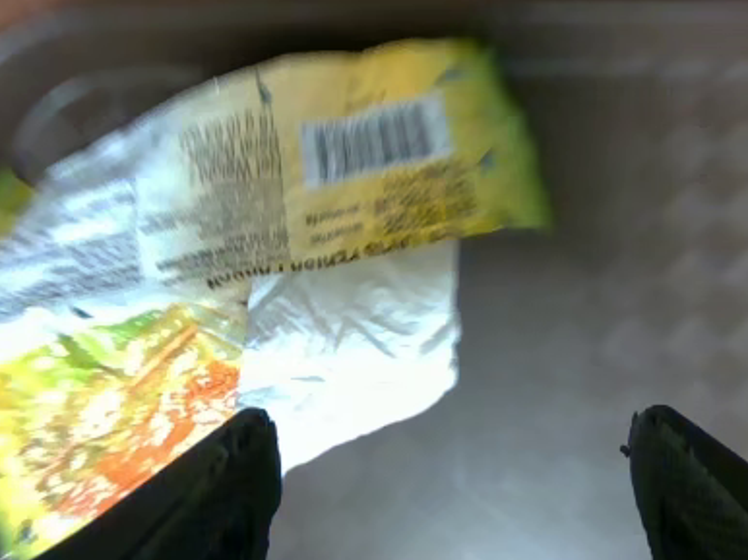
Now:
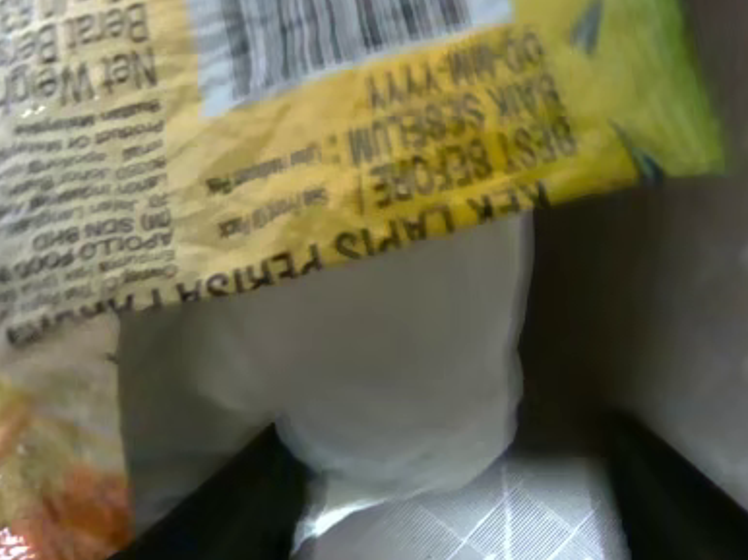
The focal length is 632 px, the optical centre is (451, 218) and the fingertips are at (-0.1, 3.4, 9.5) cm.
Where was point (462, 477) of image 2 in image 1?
[429, 403]
